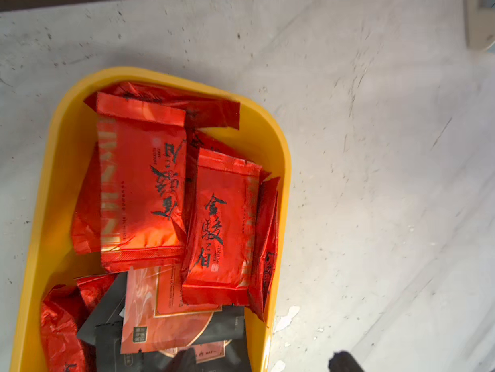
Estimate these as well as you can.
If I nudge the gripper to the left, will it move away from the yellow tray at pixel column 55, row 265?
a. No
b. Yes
a

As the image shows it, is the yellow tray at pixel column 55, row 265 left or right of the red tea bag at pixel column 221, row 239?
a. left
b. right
a

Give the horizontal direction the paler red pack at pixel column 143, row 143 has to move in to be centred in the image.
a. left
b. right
b

